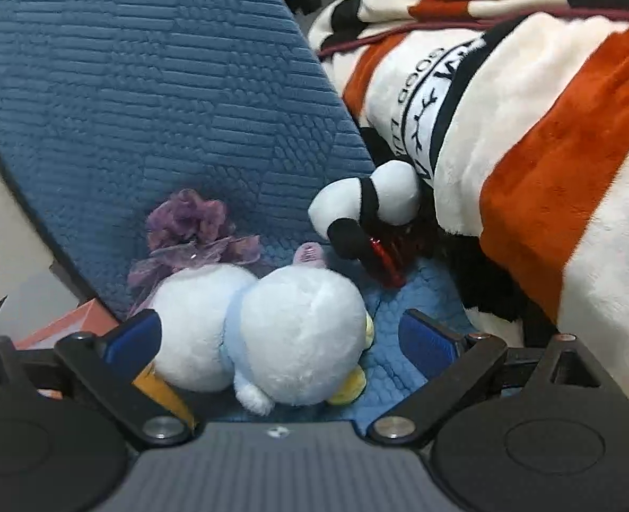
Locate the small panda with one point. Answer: (367, 204)
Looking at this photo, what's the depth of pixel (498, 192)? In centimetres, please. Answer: about 20.9 centimetres
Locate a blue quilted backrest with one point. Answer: (146, 76)
